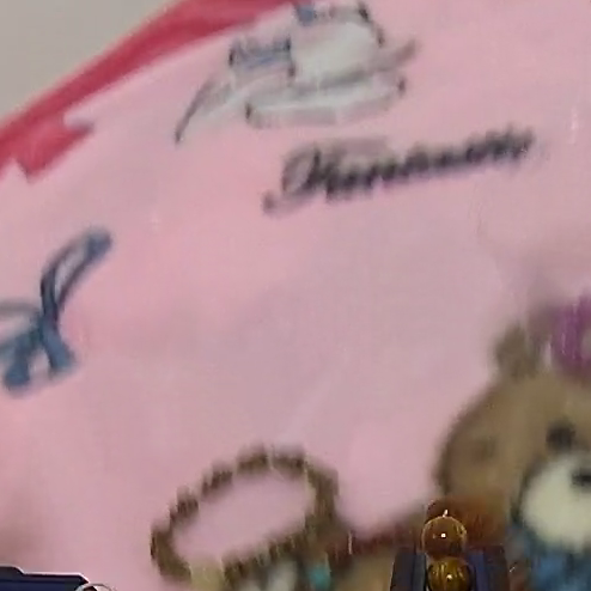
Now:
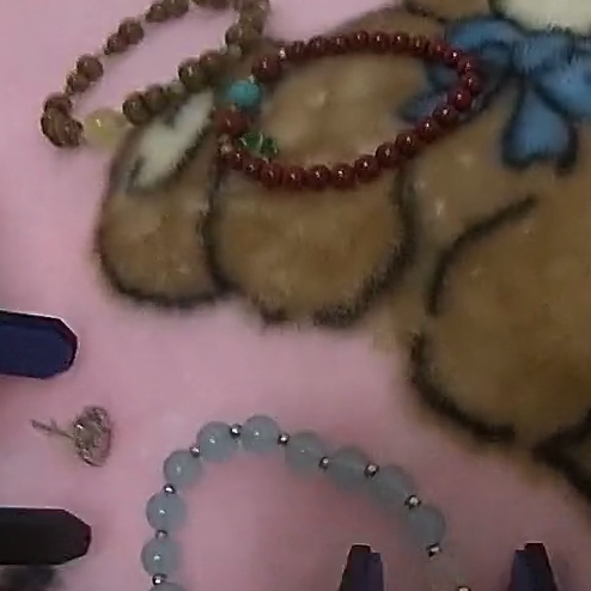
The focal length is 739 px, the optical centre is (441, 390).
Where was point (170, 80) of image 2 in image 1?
[261, 551]
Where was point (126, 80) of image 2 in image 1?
[222, 531]
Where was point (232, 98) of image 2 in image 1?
[311, 581]
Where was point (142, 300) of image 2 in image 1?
out of view
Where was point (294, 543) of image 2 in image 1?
out of view
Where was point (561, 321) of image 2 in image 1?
out of view
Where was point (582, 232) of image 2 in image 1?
out of view
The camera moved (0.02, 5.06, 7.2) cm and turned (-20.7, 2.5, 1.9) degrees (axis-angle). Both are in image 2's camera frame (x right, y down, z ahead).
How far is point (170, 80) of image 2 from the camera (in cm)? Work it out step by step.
Same point in image 1: (261, 551)
Lens distortion: too large to triangulate
Depth ≈ 18.8 cm
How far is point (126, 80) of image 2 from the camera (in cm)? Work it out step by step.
Same point in image 1: (222, 531)
Lens distortion: too large to triangulate
Depth ≈ 19.5 cm
